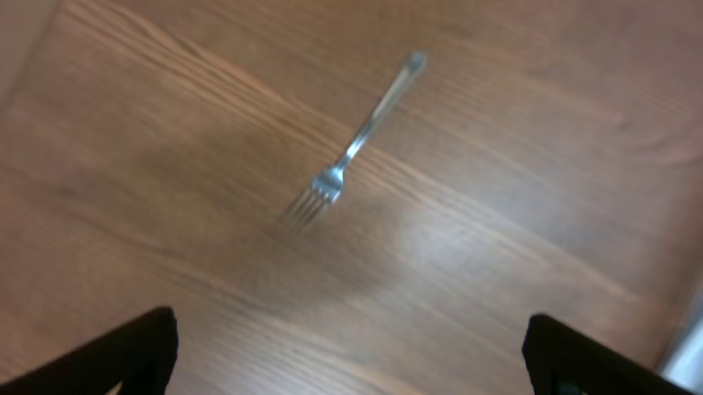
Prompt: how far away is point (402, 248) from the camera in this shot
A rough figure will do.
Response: approx. 297 mm

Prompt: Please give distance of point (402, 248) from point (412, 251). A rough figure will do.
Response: approx. 9 mm

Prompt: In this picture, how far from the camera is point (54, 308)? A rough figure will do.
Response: approx. 302 mm

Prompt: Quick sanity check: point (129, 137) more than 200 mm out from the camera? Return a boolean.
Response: true

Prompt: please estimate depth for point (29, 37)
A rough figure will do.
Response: approx. 306 mm

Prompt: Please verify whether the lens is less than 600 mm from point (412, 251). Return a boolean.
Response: true

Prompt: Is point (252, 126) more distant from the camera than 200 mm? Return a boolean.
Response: true

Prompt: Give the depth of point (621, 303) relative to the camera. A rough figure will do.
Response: approx. 293 mm

